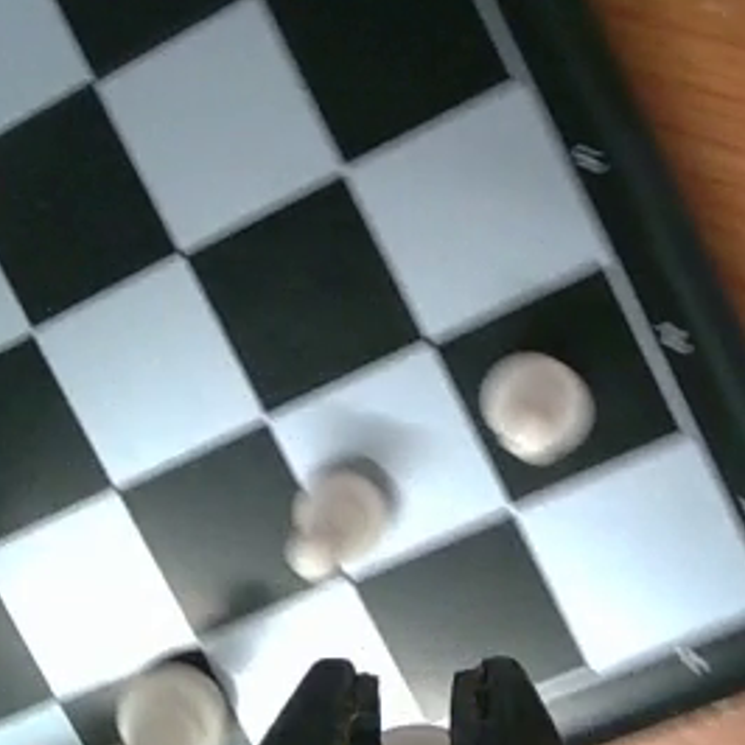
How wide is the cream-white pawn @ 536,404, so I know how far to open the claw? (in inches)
0.7 in
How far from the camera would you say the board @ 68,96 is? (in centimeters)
18.4 cm
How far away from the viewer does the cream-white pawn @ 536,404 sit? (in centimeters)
17.4 cm
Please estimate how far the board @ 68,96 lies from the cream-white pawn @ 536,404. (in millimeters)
93 mm
